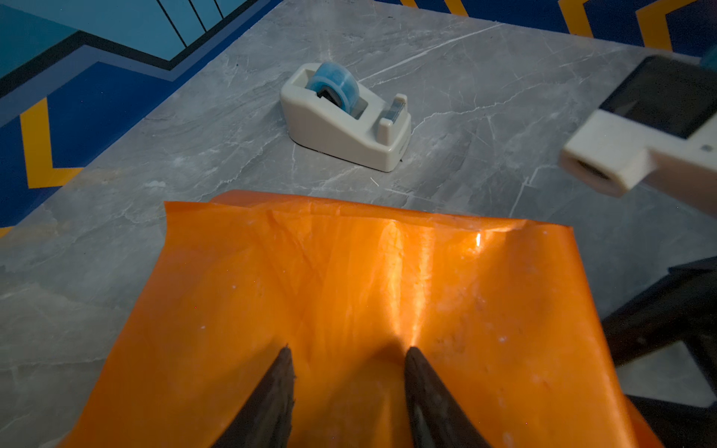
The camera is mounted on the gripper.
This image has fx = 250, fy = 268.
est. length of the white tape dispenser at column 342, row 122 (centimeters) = 12.0
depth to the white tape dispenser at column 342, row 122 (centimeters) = 21.4
